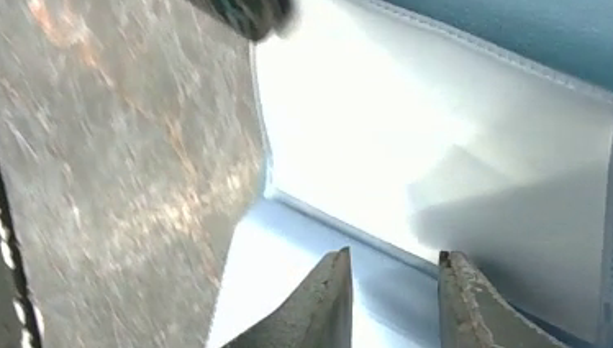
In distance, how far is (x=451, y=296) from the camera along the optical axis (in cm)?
12.3

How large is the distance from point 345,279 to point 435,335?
3.1cm

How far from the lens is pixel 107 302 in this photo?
0.773 ft

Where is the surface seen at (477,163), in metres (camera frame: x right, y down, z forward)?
(0.032, -0.002, 0.130)

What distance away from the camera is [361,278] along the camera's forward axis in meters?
0.16

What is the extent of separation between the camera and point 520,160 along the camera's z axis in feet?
0.40

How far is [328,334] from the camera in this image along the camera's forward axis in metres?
0.11

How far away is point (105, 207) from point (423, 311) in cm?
12.3

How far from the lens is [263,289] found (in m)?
0.18

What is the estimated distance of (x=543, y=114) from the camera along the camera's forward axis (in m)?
0.12

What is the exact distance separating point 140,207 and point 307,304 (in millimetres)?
124

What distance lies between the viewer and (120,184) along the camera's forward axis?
23.0cm

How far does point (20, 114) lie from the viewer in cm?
26.3

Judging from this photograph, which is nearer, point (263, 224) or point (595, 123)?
point (595, 123)

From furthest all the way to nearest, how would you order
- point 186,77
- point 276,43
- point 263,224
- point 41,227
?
point 41,227 > point 186,77 > point 263,224 > point 276,43

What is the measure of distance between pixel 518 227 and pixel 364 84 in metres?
0.04

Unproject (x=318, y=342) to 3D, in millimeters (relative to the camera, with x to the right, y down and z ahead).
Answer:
(2, 23, 97)

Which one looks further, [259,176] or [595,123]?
[259,176]

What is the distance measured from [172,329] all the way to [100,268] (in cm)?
3.7

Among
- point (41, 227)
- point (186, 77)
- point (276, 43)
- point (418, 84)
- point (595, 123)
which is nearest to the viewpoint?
point (595, 123)

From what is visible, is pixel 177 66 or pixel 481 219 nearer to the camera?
pixel 481 219

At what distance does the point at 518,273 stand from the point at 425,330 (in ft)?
0.09

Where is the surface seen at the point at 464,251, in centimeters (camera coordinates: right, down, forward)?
(3.3, 1.6, 14.4)
